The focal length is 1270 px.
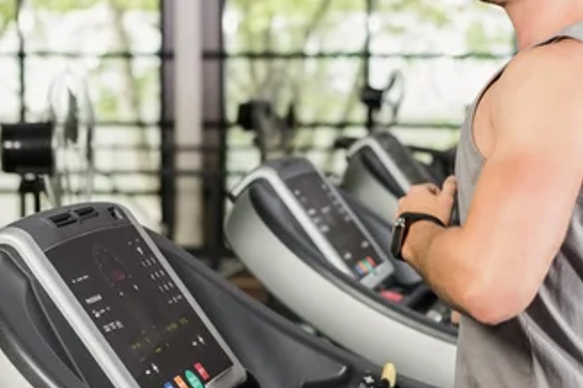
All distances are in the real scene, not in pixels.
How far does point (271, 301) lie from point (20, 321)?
1126mm

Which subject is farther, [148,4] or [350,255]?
[148,4]

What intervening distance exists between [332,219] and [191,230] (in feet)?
24.0

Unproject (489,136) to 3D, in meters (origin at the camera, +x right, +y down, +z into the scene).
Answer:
(0.18, -0.05, 1.14)

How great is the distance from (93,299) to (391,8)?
8.42 meters

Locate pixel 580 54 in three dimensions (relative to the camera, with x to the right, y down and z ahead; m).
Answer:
(0.26, -0.12, 1.11)

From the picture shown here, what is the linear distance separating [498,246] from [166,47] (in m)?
8.94

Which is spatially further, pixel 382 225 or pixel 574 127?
pixel 382 225

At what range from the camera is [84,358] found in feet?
4.76

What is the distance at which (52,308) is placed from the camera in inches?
56.8

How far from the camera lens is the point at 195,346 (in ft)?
5.44

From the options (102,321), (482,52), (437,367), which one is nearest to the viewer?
(102,321)

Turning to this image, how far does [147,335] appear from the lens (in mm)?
1558

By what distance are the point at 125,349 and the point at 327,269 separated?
72 centimetres

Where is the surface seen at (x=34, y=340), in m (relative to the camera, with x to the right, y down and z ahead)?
(-0.26, 0.15, 1.30)

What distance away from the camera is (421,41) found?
9688mm

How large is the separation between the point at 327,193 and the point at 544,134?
1578 mm

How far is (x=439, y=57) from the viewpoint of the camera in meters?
9.65

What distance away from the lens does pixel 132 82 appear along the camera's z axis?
1010 cm

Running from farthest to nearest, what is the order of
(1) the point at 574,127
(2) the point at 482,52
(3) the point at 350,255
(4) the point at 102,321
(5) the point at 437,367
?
(2) the point at 482,52 > (3) the point at 350,255 > (5) the point at 437,367 > (4) the point at 102,321 > (1) the point at 574,127

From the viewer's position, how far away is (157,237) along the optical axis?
177 centimetres

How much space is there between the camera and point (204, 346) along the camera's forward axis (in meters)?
1.68

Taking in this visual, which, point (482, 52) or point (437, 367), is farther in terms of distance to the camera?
point (482, 52)
